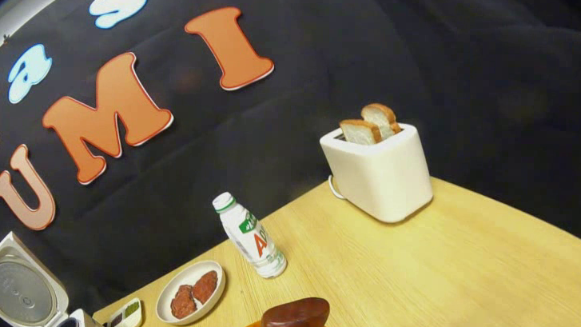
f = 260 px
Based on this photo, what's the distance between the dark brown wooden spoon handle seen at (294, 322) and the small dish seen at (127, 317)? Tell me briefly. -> Around 68 centimetres.
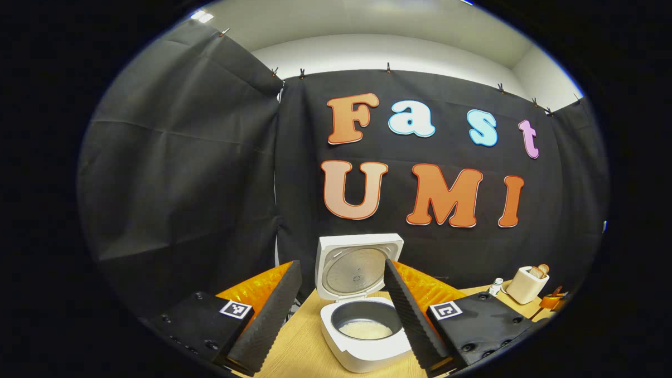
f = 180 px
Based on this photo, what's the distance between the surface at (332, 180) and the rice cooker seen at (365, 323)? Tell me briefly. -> Around 72 centimetres.
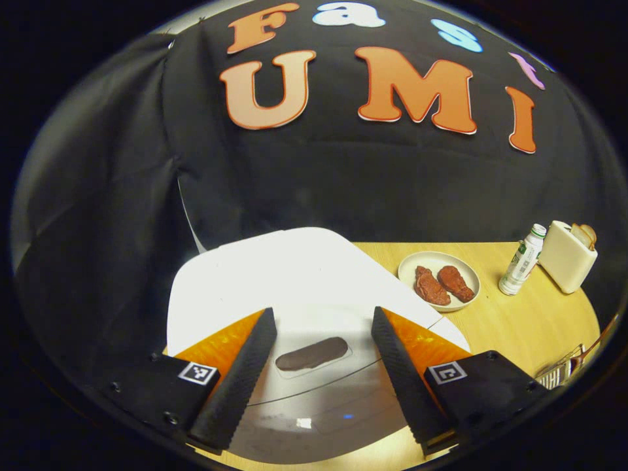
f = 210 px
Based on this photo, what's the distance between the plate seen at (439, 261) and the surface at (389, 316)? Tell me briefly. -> Around 41 centimetres.
